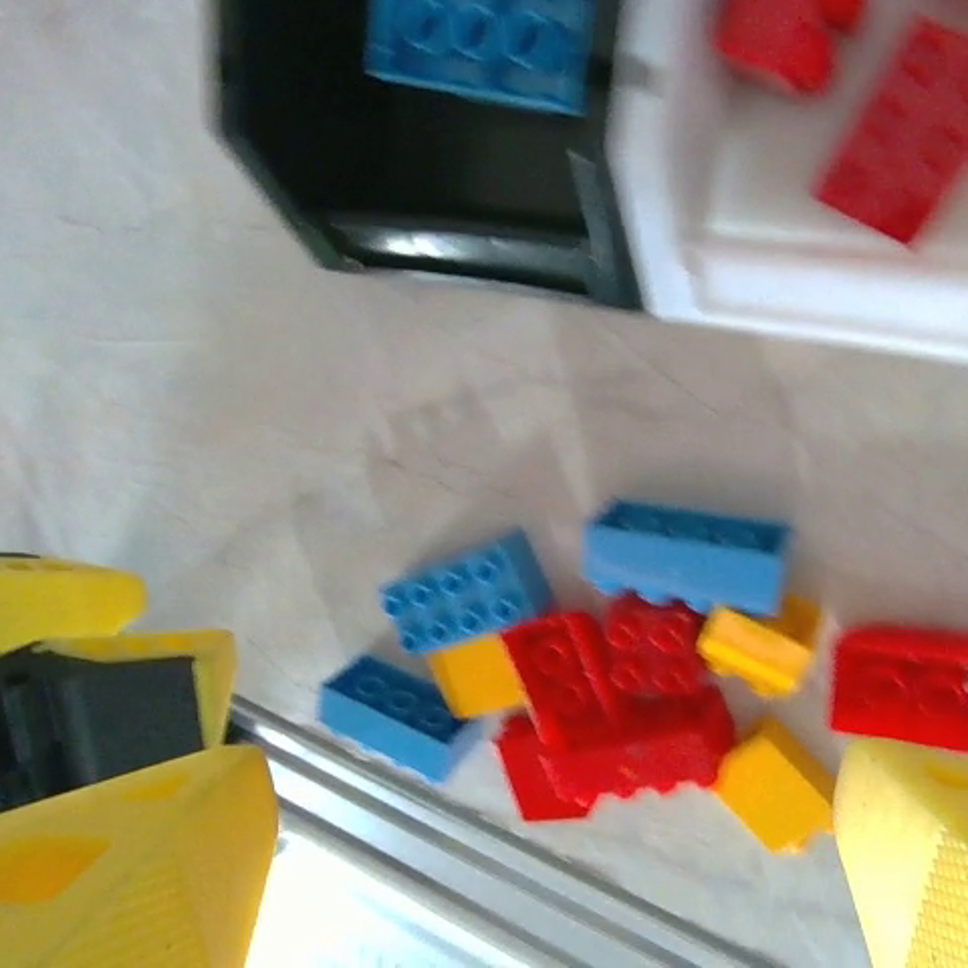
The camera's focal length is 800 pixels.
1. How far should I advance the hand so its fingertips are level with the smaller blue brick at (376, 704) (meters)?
approximately 0.190 meters
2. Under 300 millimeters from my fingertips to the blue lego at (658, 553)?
yes
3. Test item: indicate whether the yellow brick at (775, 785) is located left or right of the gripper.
right
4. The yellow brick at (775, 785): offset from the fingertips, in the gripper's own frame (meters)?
0.080 meters to the right, 0.141 meters down, 0.132 meters forward
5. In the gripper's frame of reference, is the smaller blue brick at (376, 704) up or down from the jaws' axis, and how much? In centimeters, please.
15.7 centimeters down
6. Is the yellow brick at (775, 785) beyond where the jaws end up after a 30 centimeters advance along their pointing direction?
no
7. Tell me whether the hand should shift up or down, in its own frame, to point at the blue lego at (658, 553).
down
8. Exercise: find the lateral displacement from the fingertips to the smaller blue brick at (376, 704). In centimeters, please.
7.1 centimeters to the left
